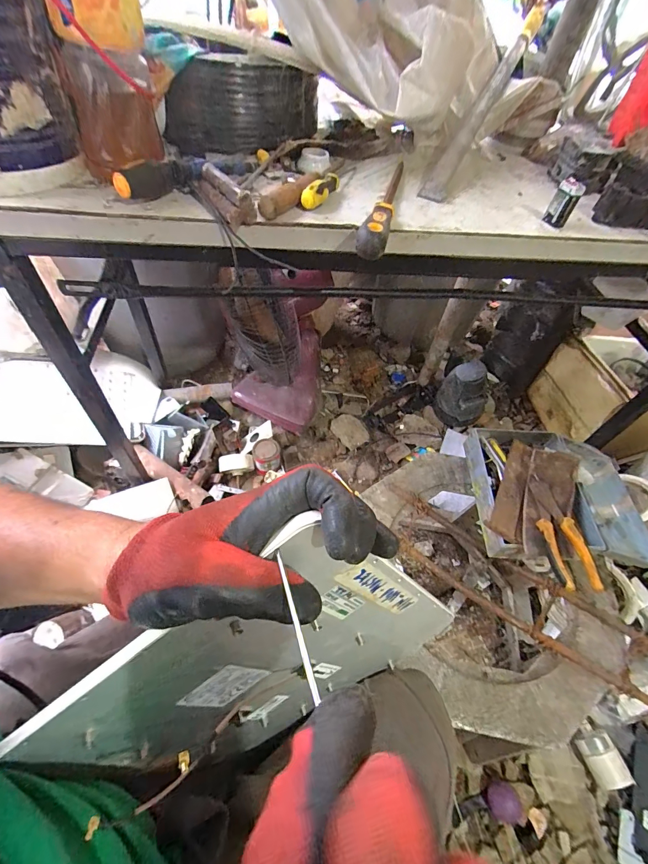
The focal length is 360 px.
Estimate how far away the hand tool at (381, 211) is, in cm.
40.2
